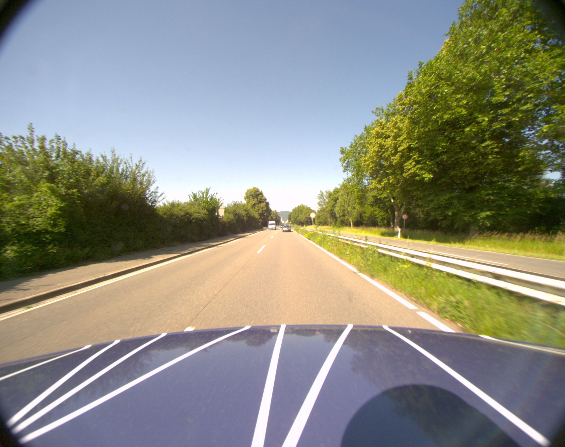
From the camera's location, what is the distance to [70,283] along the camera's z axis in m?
5.86

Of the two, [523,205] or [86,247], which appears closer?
[86,247]

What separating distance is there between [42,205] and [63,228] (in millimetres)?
930

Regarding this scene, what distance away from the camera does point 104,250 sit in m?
9.13

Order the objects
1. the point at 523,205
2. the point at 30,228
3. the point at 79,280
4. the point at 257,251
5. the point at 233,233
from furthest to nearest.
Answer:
the point at 233,233 → the point at 523,205 → the point at 257,251 → the point at 30,228 → the point at 79,280

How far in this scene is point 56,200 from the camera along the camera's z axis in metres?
7.10

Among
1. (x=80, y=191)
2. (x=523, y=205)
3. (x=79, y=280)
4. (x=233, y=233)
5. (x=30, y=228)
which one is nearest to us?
(x=79, y=280)

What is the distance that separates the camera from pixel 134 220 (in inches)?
442

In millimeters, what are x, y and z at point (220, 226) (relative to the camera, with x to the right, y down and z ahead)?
(-7779, 55, 24338)

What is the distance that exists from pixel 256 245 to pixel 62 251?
10.7 m

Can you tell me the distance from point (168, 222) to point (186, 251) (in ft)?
10.2

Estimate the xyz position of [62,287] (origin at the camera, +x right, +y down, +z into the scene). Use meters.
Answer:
(-6.01, 1.69, 5.40)

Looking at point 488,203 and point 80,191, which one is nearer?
point 80,191

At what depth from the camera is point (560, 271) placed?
7.67 meters

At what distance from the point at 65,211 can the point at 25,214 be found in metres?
0.98

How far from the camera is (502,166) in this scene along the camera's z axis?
12.8 meters

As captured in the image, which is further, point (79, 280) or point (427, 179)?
point (427, 179)

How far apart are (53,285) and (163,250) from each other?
7.17m

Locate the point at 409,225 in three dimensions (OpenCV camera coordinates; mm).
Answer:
(25624, 31, 40244)

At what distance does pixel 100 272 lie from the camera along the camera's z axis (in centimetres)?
707

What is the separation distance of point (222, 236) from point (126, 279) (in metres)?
18.5

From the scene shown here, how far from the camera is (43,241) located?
681cm

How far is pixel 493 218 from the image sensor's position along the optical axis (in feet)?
49.4
